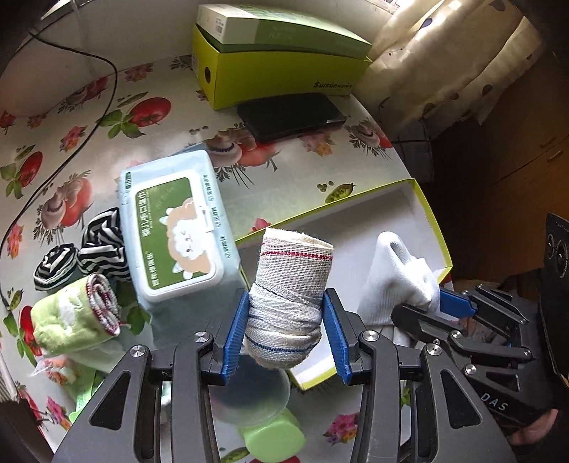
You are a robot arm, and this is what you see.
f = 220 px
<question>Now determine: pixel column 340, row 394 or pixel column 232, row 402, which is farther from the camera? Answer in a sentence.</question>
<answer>I'd go with pixel column 340, row 394.</answer>
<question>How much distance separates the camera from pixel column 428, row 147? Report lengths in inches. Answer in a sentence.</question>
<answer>That's 24.1 inches.</answer>
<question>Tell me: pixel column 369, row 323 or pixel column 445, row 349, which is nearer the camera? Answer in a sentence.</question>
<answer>Pixel column 445, row 349 sits closer.</answer>
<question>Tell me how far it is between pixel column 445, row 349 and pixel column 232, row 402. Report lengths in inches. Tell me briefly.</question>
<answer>About 6.0 inches, straight-line.</answer>
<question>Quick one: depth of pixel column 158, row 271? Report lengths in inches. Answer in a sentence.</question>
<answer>The camera is 5.3 inches from pixel column 158, row 271.</answer>
